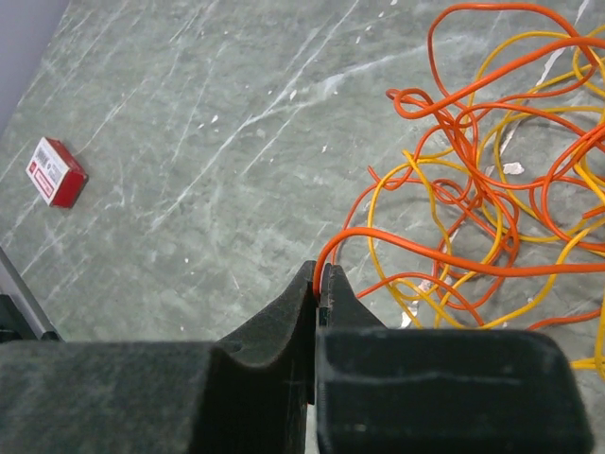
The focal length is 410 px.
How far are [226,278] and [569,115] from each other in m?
0.206

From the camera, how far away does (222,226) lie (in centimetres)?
27.3

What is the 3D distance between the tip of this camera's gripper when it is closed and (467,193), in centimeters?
8.8

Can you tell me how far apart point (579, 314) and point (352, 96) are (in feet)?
0.533

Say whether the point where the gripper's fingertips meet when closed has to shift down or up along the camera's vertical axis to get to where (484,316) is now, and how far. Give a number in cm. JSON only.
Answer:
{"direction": "down", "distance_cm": 2.2}

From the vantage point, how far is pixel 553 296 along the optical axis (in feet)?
0.528

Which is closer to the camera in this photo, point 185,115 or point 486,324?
point 486,324

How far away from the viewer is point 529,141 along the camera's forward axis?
0.589 feet

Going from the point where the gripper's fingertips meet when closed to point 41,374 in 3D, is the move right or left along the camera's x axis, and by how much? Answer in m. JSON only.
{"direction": "left", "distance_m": 0.029}

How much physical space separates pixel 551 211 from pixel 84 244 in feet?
1.122

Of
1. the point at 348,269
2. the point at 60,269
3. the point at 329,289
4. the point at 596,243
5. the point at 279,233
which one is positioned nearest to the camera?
the point at 329,289

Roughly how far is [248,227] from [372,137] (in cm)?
9.5

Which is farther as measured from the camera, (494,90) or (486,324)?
(494,90)

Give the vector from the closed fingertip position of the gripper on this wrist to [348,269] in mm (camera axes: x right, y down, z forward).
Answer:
(16, 4, 67)

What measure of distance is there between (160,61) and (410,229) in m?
0.271

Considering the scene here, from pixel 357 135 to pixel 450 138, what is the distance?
2.72 inches

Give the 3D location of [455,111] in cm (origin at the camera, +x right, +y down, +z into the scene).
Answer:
(7.8, -5.9, 20.2)

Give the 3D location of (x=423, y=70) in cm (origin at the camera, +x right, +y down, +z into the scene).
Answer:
(6.6, -8.5, 21.8)

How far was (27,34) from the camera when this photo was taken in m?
0.481

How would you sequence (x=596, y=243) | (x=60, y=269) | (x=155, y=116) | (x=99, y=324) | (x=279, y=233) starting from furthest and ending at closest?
1. (x=60, y=269)
2. (x=155, y=116)
3. (x=99, y=324)
4. (x=279, y=233)
5. (x=596, y=243)

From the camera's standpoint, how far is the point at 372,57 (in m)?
0.238

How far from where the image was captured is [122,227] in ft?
1.087

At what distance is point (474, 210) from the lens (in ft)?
0.611

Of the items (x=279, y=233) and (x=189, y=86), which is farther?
(x=189, y=86)

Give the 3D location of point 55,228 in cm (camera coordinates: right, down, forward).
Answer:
(-21.9, 0.1, 38.5)

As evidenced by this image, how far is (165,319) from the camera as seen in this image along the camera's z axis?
0.282 m

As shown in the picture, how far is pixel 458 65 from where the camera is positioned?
0.207 meters
